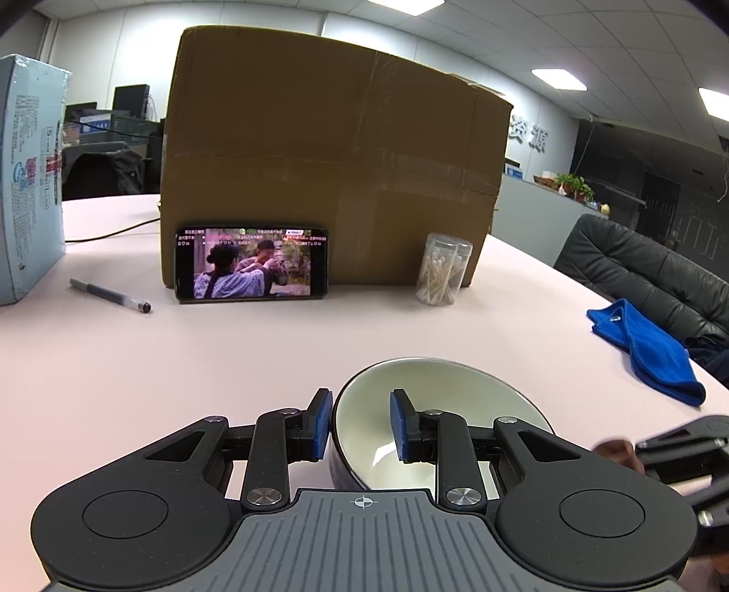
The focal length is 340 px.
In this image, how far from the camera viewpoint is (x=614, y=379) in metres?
0.324

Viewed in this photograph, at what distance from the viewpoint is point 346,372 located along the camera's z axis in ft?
0.867

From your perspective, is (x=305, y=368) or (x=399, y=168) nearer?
(x=305, y=368)

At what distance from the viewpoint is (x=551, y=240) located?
9.826 feet

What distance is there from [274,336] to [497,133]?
37.7 centimetres

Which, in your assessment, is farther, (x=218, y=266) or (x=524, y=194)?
(x=524, y=194)

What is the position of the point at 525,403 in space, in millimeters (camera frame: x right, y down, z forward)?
(88, 49, 169)

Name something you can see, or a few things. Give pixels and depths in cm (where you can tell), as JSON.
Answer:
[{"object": "pink desk", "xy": [228, 364], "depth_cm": 24.2}, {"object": "bowl", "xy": [438, 405]}, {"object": "blue cloth", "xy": [647, 351], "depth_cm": 35.2}, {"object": "large cardboard box", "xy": [328, 173], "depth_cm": 33.7}, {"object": "pen", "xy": [109, 295], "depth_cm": 28.0}, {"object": "phone", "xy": [252, 263], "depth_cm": 33.1}]

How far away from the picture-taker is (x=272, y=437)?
8.4cm

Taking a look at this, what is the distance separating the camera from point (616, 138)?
3878 millimetres

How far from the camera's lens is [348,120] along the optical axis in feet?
1.035

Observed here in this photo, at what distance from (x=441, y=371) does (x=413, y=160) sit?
10.62 inches

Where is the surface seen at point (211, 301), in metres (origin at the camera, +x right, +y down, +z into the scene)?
(-0.154, -0.014, 0.318)

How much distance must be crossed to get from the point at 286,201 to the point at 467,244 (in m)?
0.215

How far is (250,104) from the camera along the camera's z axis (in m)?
0.271

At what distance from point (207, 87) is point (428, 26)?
4.166 meters

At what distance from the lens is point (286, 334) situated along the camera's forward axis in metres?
0.293

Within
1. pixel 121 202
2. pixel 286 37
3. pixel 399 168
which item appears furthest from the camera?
pixel 121 202
